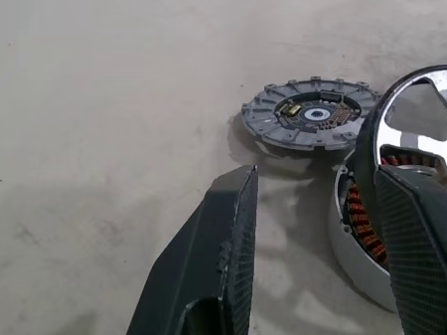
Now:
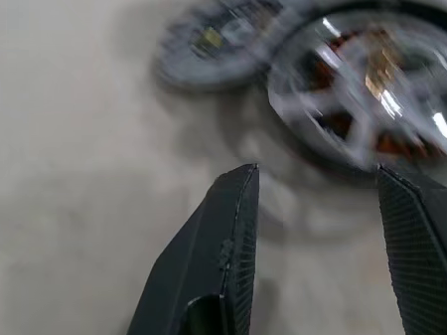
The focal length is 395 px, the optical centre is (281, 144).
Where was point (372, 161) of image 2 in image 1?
hidden
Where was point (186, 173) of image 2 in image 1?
hidden
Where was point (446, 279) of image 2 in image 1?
on the gripper
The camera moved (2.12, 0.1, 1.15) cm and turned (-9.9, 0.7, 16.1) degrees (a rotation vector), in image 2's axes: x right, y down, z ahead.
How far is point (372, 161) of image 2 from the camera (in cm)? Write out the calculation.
Same point in image 1: hidden, so can't triangulate
Depth by eye ≈ 15.4 cm
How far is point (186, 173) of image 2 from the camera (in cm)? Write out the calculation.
Same point in image 1: hidden, so can't triangulate
Depth by eye ≈ 18.0 cm
